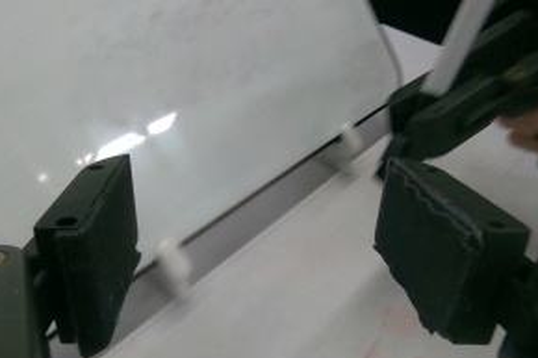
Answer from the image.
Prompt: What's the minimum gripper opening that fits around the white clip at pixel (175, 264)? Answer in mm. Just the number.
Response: 17

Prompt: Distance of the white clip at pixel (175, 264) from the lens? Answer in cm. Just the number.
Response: 20.5

